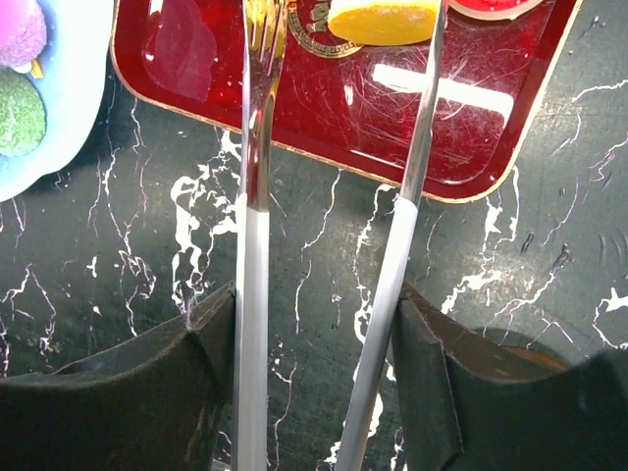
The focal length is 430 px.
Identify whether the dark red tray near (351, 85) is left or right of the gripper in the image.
Right.
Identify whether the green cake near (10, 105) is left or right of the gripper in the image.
Left.
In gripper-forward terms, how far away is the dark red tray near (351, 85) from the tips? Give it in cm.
~14.2 centimetres.
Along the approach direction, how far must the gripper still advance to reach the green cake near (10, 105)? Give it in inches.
~6.2 inches.
